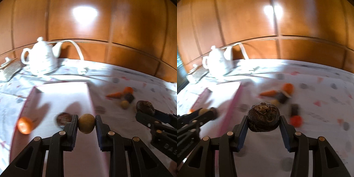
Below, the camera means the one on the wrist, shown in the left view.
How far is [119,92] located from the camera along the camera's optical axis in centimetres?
28.0

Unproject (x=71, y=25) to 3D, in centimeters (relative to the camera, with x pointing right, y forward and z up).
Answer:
(-9.1, 36.9, 35.8)

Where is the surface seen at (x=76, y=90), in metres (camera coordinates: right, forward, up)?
(-0.041, 0.286, -0.006)

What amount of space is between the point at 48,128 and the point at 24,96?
0.582 feet

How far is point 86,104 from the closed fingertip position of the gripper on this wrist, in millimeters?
110

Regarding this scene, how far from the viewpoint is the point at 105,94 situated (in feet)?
0.937

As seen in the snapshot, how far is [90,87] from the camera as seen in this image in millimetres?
309

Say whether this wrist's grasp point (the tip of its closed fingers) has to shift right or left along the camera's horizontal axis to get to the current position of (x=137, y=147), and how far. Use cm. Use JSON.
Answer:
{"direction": "right", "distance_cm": 4.7}

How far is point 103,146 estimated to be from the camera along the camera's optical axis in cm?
6.2

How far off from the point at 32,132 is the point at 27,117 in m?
0.052

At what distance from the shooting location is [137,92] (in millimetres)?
324

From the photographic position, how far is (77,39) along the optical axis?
0.421m

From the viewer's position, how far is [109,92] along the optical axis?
29.8 centimetres

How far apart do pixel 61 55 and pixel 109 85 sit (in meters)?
0.351

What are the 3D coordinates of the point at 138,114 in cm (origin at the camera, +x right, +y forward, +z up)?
(9.1, 12.7, -4.5)

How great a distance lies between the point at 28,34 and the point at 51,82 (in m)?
0.472

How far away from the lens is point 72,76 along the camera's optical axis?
344 millimetres

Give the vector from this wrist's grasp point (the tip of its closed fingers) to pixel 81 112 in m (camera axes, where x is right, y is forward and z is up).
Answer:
(-0.016, 0.085, -0.020)

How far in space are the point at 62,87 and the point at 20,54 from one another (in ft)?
1.912

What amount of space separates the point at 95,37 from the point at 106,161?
0.517 meters

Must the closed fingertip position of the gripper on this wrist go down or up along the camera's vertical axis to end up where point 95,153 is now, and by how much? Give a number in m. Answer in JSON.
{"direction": "down", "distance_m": 0.084}

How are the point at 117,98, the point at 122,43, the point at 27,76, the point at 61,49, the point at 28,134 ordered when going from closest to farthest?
the point at 28,134
the point at 117,98
the point at 27,76
the point at 122,43
the point at 61,49

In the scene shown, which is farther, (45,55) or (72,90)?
(45,55)

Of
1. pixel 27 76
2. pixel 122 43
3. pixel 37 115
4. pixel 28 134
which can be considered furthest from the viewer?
pixel 122 43

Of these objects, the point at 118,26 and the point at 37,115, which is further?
the point at 118,26

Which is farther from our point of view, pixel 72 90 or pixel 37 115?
pixel 72 90

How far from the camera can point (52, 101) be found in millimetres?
234
